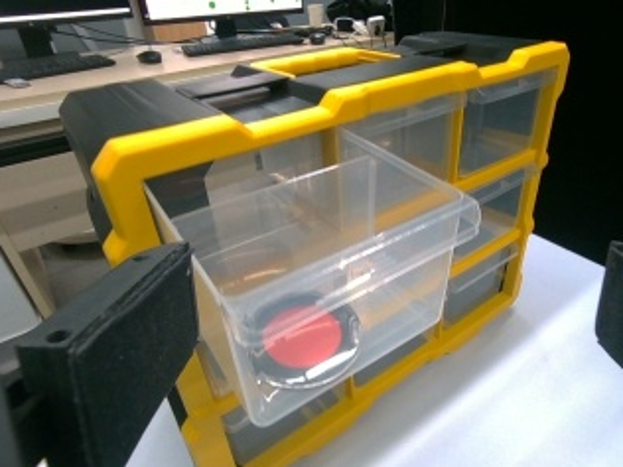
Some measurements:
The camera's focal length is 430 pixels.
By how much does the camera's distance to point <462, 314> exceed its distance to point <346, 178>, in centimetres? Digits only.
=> 24.7
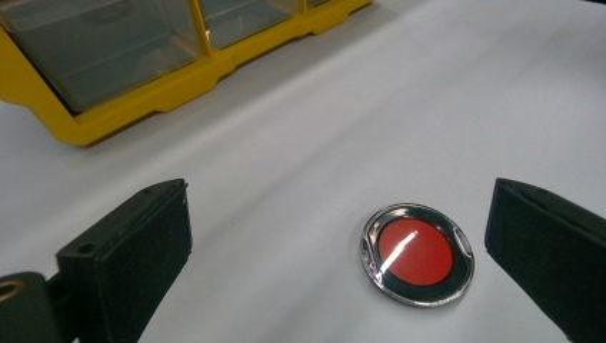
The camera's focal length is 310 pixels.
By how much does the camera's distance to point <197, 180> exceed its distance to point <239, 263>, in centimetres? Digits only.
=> 4.0
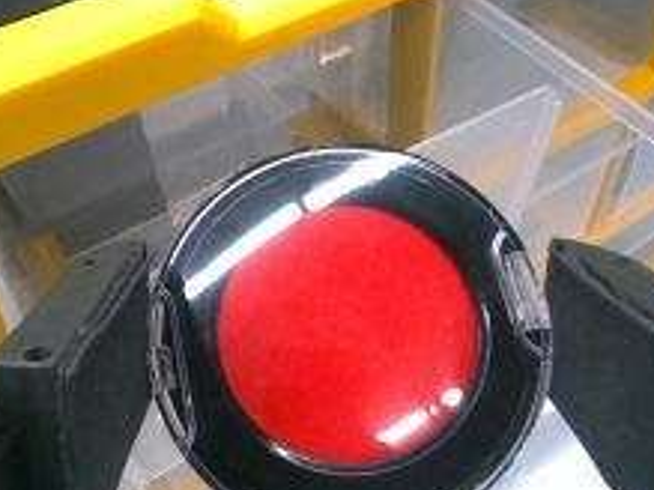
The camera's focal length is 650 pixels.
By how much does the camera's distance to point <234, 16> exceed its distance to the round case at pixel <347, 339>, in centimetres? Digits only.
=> 4.5
